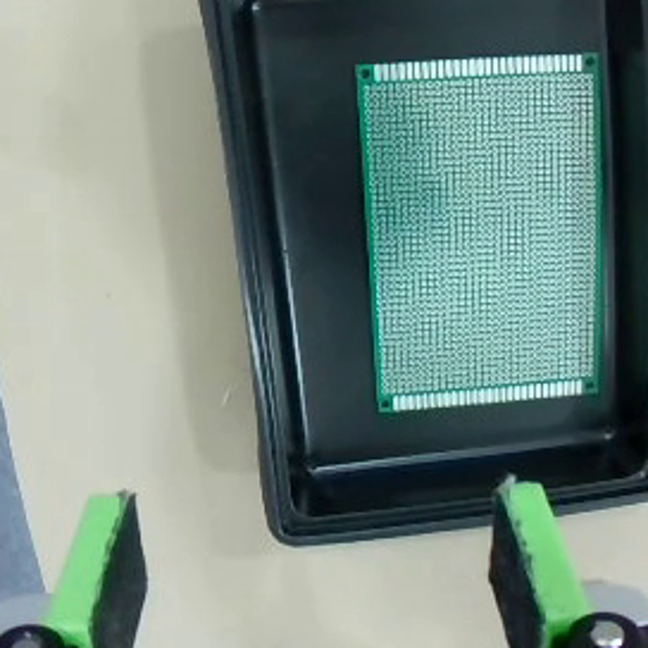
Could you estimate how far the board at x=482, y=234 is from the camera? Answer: The z-distance from the camera to the board at x=482, y=234 is 28.1 cm.
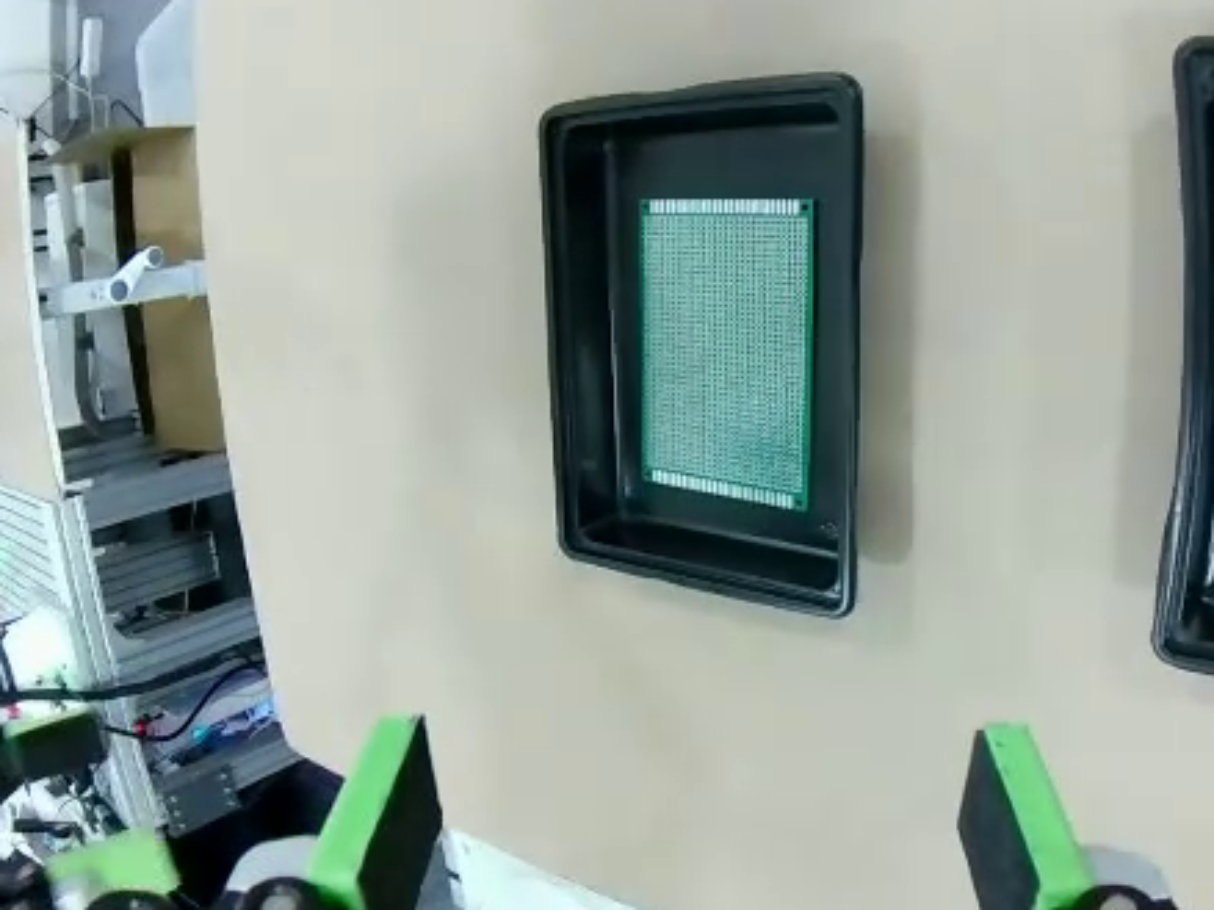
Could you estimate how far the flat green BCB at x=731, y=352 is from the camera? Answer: The z-distance from the camera to the flat green BCB at x=731, y=352 is 38.7 cm.
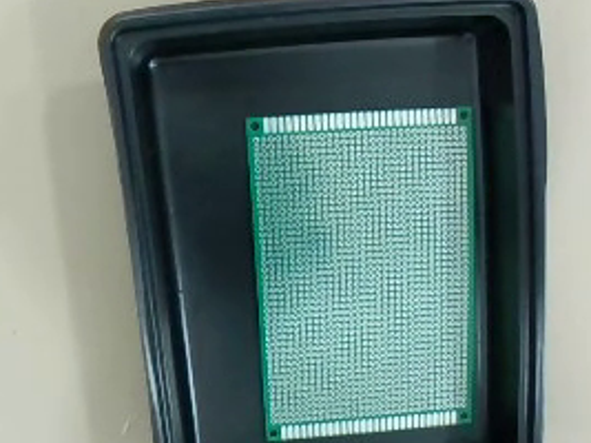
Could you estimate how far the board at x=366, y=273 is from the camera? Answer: The z-distance from the camera to the board at x=366, y=273 is 28.1 cm.
